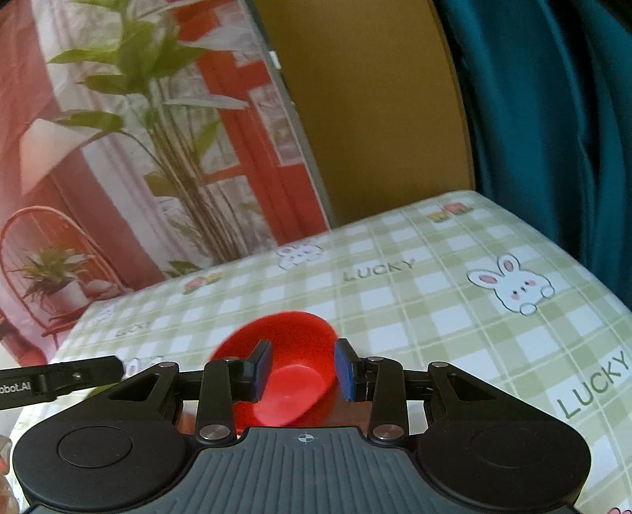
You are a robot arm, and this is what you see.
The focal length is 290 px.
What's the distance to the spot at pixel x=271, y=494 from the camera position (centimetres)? It's 4.0 centimetres away.
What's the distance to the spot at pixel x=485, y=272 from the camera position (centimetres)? It's 29.5 centimetres away.
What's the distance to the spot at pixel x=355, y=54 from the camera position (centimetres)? It's 40.7 centimetres away.
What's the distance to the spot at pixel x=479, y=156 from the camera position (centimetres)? It's 46.3 centimetres away.
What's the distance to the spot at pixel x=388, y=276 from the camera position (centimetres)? It's 35.6 centimetres away.
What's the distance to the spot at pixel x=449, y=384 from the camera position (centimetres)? It's 7.4 centimetres away.
